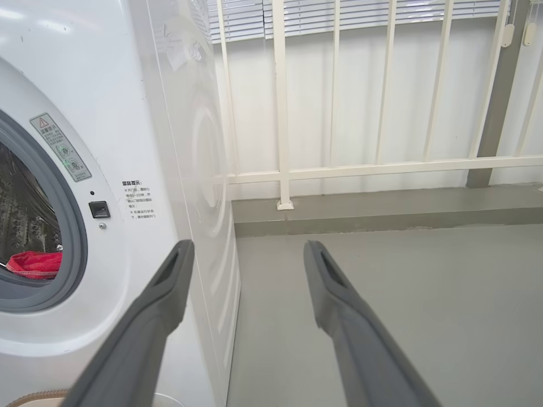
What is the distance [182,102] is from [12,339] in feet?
1.683

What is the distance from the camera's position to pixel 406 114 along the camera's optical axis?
1345 mm

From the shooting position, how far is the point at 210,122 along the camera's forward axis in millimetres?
572

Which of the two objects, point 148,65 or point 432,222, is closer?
point 148,65

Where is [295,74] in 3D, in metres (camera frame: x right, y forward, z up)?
(0.100, 1.295, 0.576)

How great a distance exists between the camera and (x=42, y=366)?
16.30 inches

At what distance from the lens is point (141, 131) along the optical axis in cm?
28.7

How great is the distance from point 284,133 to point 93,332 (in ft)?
3.368

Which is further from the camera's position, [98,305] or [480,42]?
[480,42]

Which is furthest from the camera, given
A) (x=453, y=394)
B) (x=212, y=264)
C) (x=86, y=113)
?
(x=453, y=394)

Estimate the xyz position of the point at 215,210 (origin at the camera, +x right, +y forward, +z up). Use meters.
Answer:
(-0.117, 0.559, -0.013)

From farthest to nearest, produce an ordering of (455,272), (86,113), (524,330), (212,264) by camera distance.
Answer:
(455,272)
(524,330)
(212,264)
(86,113)

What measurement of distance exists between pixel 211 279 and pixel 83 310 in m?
0.212

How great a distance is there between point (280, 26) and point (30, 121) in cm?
101.4

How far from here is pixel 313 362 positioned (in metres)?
0.662

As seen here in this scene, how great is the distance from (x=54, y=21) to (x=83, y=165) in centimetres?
14.7

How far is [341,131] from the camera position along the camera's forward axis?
1377 mm

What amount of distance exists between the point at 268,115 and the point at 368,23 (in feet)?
1.722

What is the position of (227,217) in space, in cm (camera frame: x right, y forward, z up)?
(-11.7, 71.7, -3.7)

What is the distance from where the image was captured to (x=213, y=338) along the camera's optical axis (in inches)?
18.54

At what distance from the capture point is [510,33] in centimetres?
124.7

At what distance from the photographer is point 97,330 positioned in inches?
15.80

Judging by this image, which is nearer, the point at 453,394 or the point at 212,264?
the point at 212,264
